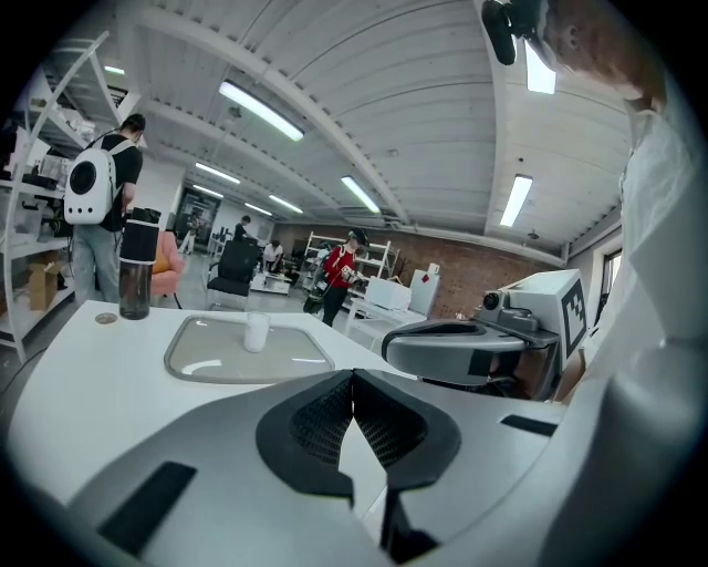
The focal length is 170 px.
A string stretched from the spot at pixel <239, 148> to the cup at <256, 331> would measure 4.13 m.
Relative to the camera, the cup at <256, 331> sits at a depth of 0.34 m.
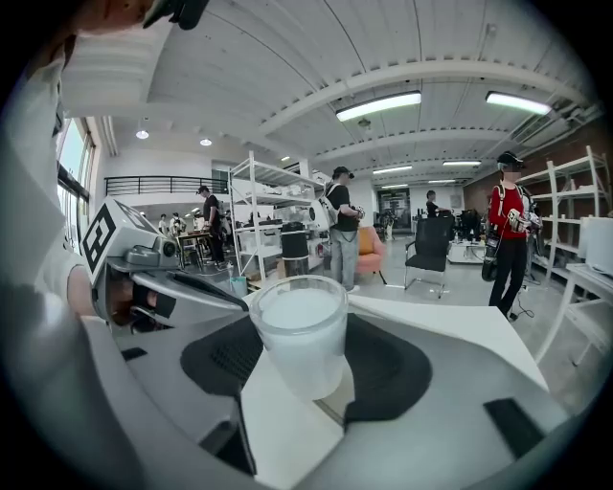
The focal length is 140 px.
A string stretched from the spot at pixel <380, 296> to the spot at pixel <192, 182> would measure 8.86 m.
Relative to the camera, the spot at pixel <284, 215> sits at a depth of 2.50 m.
